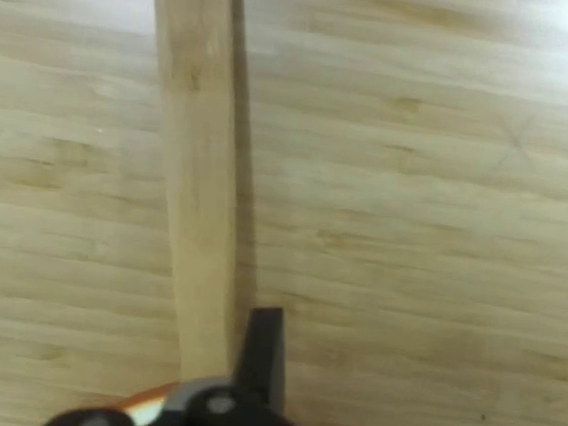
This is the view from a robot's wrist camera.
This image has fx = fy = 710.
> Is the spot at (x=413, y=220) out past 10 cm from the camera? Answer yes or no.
yes
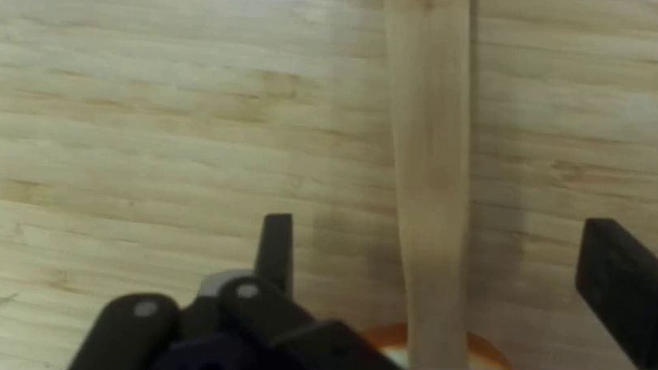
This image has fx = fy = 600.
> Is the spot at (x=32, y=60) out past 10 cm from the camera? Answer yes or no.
yes
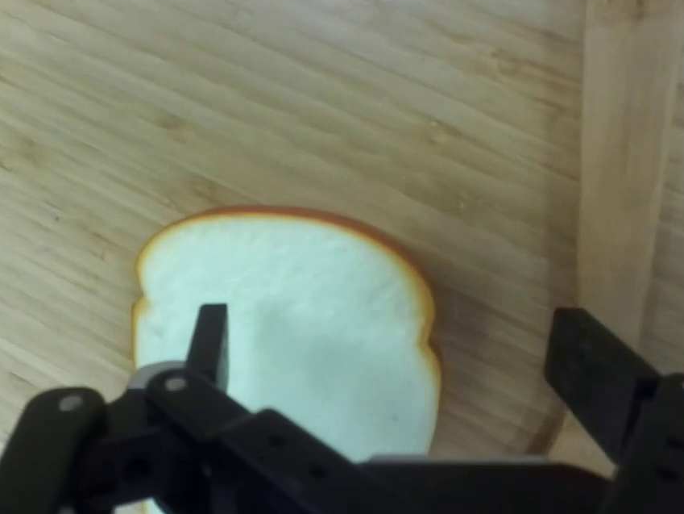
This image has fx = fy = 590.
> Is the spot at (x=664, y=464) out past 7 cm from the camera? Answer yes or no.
yes
